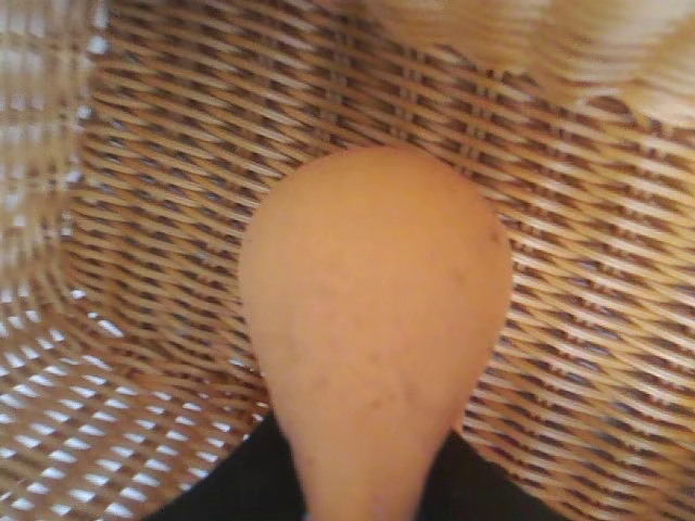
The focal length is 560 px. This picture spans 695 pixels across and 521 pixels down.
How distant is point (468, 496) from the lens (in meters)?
0.070

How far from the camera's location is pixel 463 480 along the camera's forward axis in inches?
2.92

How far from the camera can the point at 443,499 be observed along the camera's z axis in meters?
0.069

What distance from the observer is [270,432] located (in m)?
0.086

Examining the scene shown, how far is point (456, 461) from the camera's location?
0.079 metres

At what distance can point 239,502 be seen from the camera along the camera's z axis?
6.7 centimetres
